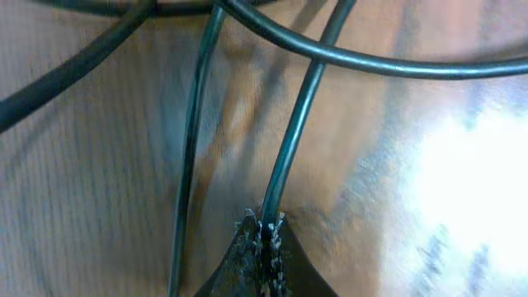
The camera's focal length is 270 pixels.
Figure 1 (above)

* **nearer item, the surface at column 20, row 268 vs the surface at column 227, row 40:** The surface at column 227, row 40.
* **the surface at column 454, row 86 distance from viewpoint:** 8 cm.
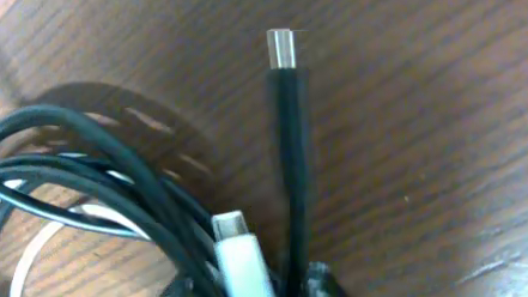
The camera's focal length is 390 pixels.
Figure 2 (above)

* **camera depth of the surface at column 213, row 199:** 11 cm.
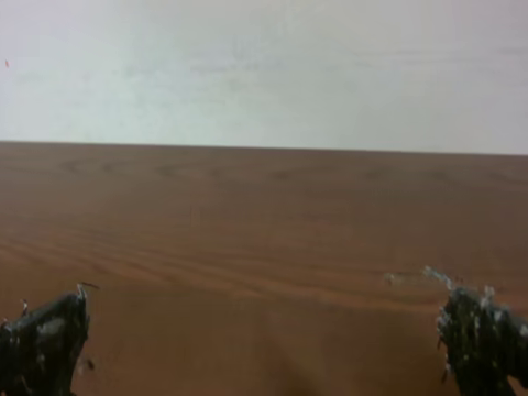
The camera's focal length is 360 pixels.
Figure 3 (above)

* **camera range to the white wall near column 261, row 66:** 57 cm.
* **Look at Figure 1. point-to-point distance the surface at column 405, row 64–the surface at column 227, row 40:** 6 cm.
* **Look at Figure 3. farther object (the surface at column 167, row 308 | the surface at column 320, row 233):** The surface at column 320, row 233.
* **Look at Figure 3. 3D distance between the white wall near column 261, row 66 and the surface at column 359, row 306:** 41 cm.
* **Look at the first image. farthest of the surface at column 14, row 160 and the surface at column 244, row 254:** The surface at column 14, row 160.
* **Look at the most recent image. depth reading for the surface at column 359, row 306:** 31 cm.
